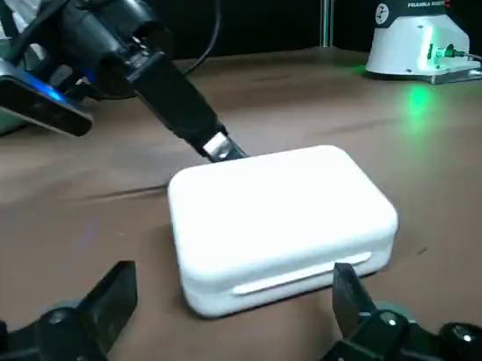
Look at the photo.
Question: What is the length of the lid near (254, 219) at its widest or tallest, whichever is longer?
(A) 5.4 centimetres
(B) 7.6 centimetres
(C) 10.7 centimetres
(D) 14.9 centimetres
Answer: (C)

Question: what is distance of the lid near (254, 219) to the camera
(A) 29.8 centimetres
(B) 16.1 centimetres
Answer: (B)

